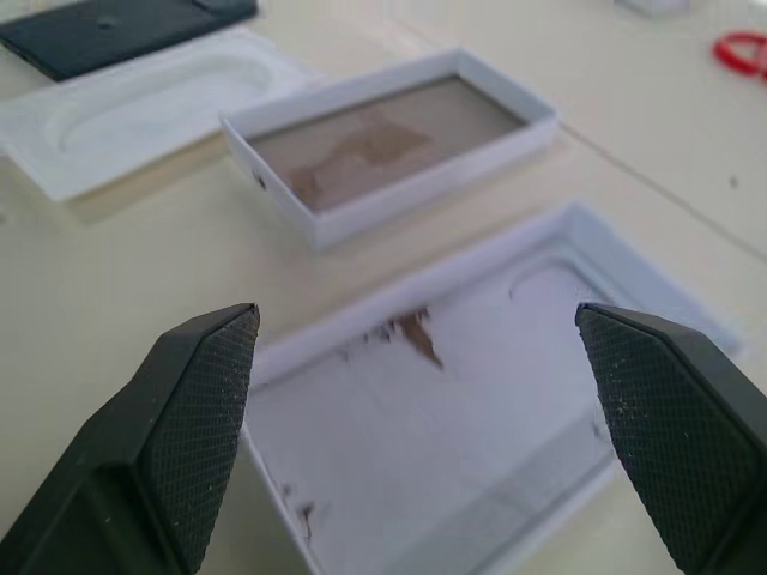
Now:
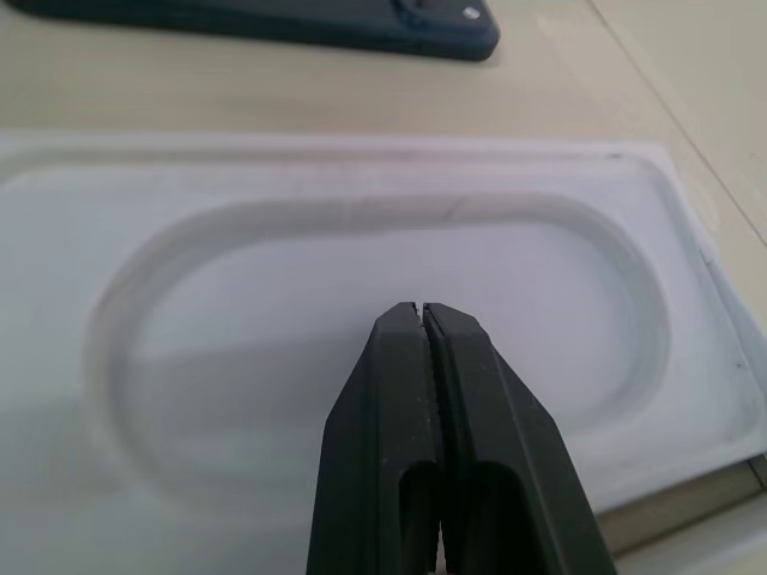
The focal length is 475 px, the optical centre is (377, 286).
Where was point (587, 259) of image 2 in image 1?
[349, 92]
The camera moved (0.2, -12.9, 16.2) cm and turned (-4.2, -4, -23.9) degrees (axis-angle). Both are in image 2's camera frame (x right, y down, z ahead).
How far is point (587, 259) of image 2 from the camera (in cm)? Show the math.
Same point in image 1: (349, 92)
Lens distortion: small
Corrected for the turn = (349, 92) rotated by (4.2, 4, 23.9) degrees = (472, 63)
Disparity in y = 63 - 259 = -196 px
Pixels from centre = 63 - 286 = -223 px
Depth = (focal length * move down - pixels from centre * move ahead) / disparity = (475 * (-12.9) - (-223) * 16.2) / (-196) = (-6127.5 - (-3612.6)) / (-196) = -2514.9 / (-196) = 12.8 cm
